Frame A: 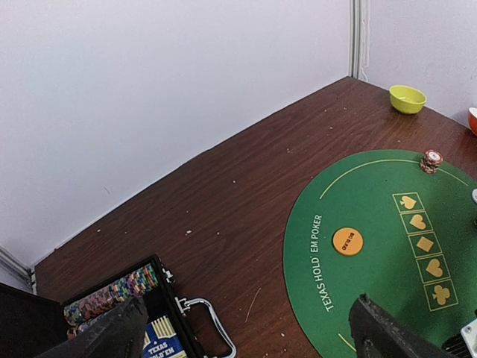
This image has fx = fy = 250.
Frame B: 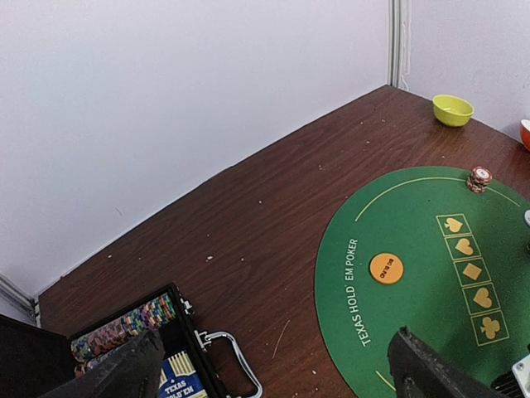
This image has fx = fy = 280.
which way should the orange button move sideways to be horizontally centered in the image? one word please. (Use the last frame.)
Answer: Left.
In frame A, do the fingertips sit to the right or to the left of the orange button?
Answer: Left.
